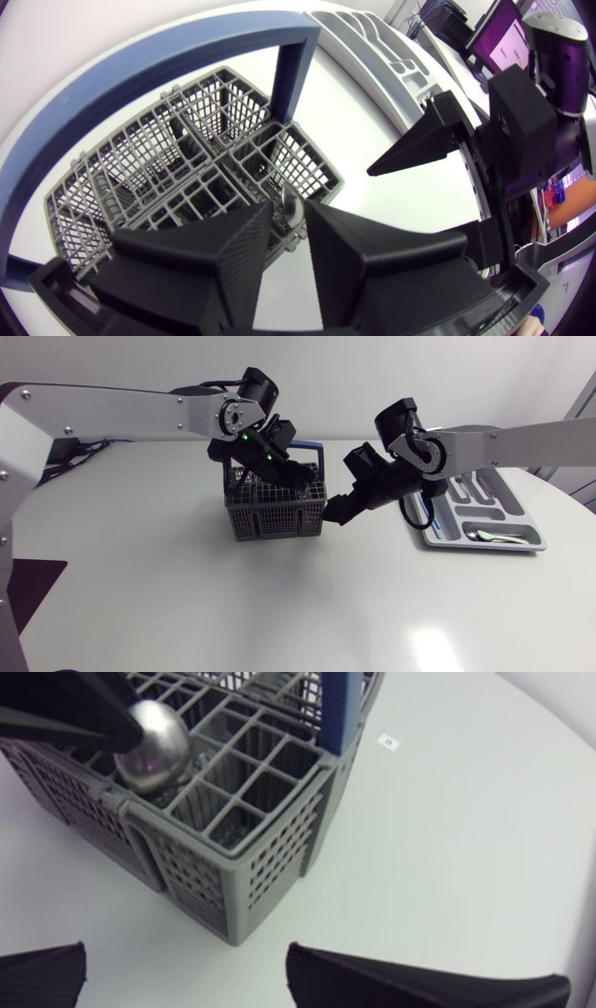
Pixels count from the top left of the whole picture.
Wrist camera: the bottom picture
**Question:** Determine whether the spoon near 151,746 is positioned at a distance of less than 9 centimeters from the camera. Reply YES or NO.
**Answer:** NO

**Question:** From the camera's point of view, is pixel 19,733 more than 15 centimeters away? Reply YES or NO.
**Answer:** NO

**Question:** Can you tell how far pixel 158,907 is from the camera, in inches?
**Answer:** 9.1

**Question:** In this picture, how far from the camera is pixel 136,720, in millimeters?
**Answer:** 111

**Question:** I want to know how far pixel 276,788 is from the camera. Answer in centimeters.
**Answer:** 14.7

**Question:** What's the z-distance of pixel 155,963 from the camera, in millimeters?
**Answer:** 212

